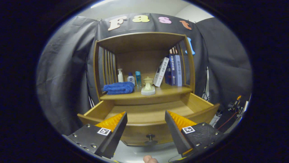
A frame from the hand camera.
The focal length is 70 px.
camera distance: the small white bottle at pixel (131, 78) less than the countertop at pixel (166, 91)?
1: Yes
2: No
2
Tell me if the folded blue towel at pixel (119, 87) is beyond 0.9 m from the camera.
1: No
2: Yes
1
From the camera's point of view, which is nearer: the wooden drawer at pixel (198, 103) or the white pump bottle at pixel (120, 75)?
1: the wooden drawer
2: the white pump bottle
1
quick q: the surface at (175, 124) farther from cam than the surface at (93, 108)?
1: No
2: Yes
1
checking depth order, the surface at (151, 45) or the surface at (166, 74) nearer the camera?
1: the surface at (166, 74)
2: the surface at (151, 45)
2
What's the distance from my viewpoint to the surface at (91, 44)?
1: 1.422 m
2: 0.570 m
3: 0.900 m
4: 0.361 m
2
